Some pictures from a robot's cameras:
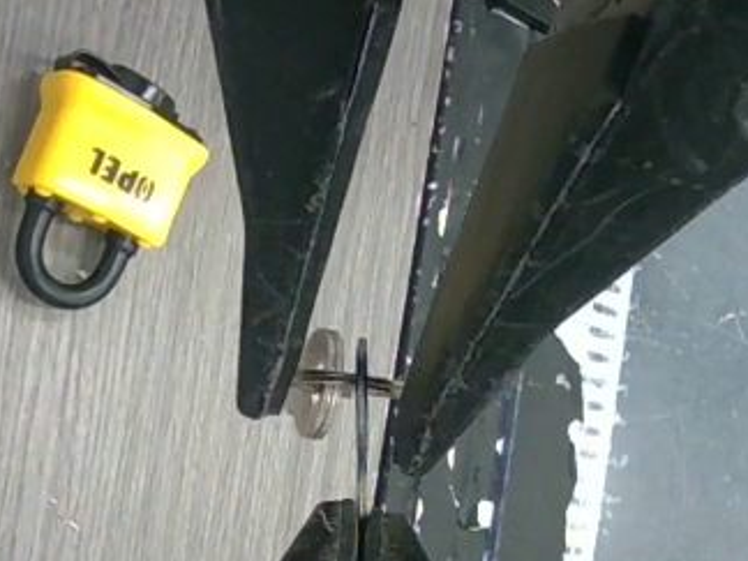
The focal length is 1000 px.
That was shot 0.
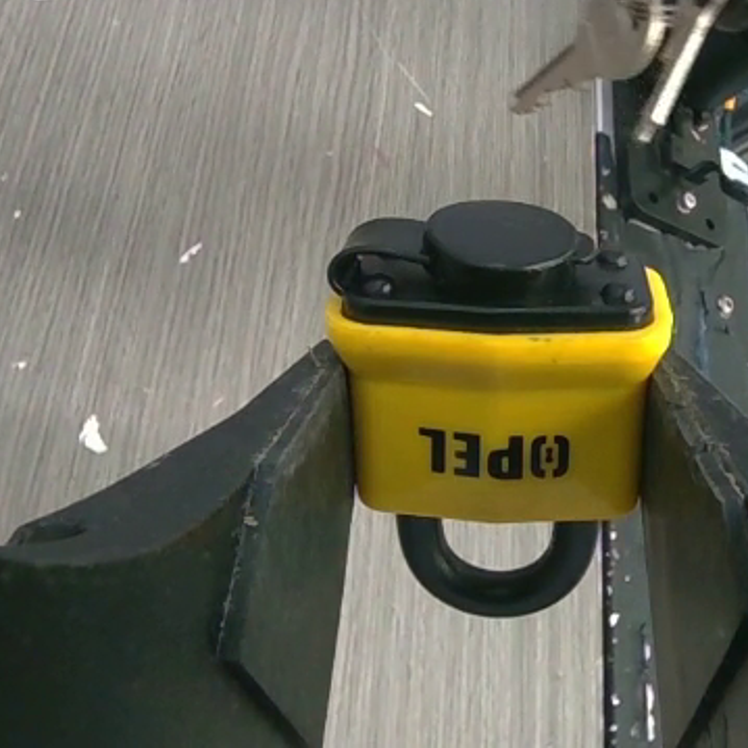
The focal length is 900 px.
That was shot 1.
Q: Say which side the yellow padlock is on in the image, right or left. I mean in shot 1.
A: right
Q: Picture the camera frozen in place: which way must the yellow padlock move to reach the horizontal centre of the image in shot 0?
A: right
